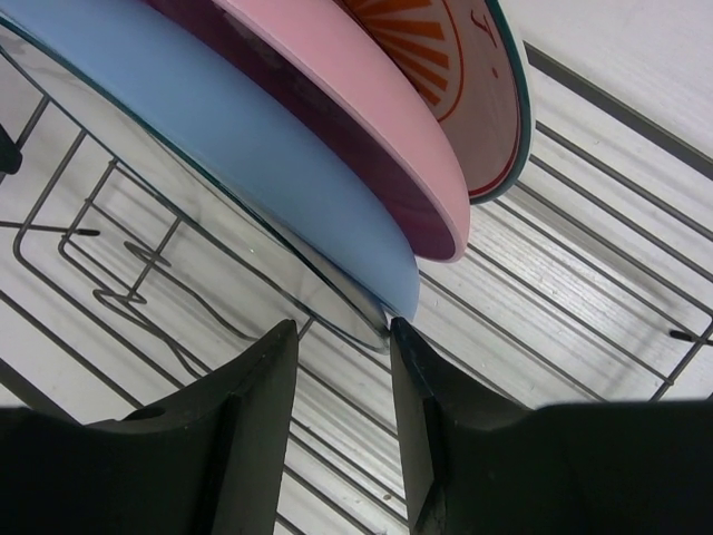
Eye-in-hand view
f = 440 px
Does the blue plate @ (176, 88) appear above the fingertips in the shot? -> Yes.
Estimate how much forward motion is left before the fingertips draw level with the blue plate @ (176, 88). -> About 0.013 m along the axis.
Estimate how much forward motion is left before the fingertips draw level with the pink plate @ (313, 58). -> About 0.019 m along the axis.
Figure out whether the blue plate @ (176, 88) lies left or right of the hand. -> My answer: left.
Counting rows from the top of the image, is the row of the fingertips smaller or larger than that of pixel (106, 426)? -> The row number is smaller for the fingertips.
